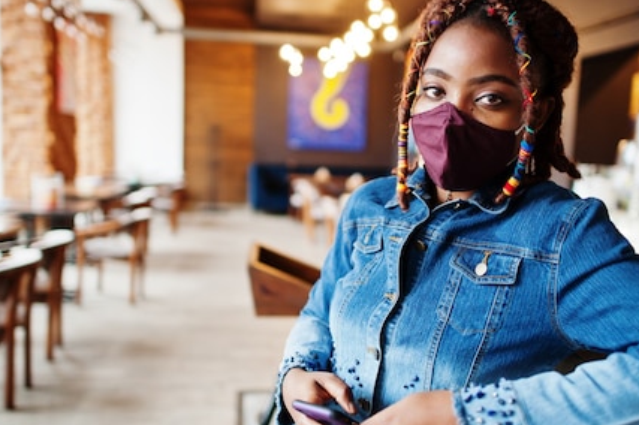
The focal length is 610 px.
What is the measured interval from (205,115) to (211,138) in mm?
496

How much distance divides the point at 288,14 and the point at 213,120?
305 cm

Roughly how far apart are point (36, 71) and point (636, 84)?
7.52 metres

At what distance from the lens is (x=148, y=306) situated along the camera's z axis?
5.57 meters

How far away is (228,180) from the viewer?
13.7 meters

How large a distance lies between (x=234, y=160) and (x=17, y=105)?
5.91m

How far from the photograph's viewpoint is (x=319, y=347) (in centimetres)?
111

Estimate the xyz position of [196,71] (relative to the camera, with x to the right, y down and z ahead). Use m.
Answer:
(-2.63, -3.04, 13.51)

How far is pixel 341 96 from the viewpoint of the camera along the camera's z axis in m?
13.2

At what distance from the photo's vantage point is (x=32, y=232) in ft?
19.1

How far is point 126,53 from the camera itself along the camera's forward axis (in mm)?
13478

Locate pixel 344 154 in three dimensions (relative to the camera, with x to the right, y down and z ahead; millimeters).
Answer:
(558, -1240, 13297)

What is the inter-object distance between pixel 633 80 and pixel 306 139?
777 cm

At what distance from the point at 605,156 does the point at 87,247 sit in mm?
5243

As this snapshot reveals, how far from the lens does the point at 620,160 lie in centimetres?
534

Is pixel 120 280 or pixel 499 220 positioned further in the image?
pixel 120 280

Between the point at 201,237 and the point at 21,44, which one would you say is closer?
the point at 21,44

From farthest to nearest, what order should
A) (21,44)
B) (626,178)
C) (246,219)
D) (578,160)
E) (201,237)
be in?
1. (246,219)
2. (201,237)
3. (21,44)
4. (578,160)
5. (626,178)

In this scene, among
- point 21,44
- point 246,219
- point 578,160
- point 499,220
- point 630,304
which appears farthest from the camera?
point 246,219

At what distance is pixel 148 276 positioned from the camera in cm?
679

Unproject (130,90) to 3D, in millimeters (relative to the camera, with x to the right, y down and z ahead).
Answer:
(-4056, -2624, 13590)

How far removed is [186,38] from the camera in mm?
13118

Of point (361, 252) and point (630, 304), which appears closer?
point (630, 304)
